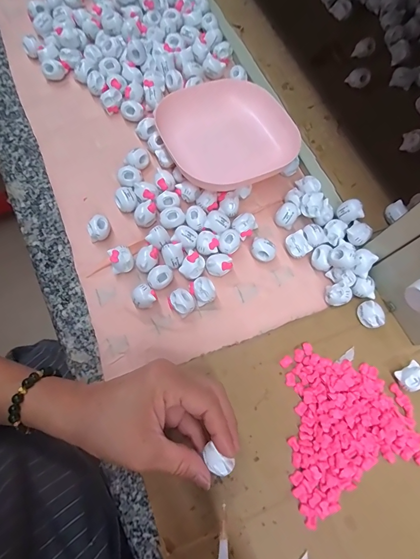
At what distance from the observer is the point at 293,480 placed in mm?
286

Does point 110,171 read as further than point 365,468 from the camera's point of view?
Yes

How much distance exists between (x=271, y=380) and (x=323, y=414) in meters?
0.052

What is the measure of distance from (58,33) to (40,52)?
0.031 meters

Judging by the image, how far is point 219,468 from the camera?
0.821 ft

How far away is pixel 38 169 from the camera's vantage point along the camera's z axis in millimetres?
371

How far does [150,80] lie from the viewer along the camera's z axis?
39.7cm

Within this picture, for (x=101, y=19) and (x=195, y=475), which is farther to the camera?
(x=101, y=19)

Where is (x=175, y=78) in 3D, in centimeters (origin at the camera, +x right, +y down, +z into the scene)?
(-4.1, -23.6, 39.5)

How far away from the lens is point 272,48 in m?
0.428

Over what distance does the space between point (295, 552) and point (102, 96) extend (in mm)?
483

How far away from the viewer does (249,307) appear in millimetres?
338

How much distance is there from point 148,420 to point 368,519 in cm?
21.1

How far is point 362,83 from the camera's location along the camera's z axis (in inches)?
15.93

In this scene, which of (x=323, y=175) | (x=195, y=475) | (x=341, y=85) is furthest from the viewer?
(x=341, y=85)

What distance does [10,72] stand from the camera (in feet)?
1.351

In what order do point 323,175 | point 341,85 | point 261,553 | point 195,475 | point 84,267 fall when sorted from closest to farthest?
point 195,475 < point 261,553 < point 84,267 < point 323,175 < point 341,85

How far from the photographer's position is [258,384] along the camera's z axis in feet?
1.012

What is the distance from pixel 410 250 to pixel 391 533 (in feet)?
0.788

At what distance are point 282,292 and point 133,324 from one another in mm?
152

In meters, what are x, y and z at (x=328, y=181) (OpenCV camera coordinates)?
(0.131, -0.108, 0.371)

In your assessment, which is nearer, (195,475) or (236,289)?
(195,475)

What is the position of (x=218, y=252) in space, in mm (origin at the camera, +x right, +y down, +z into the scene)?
(9, -27, 335)
